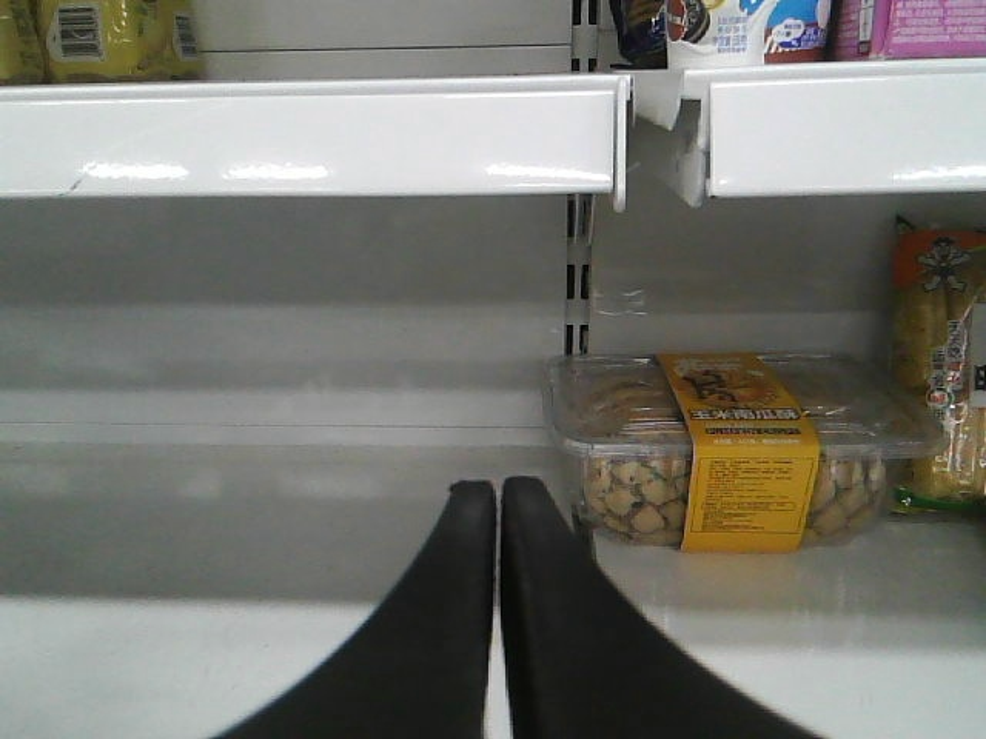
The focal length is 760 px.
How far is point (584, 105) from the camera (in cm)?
21.1
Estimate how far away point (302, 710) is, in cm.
6.1
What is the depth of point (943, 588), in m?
0.461
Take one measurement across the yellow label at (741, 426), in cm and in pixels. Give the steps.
Actual size: about 14.4 cm
Endpoints: (732, 354), (758, 550)
Apparent size = sqrt((758 - 732)^2 + (550 - 354)^2) = 198 px
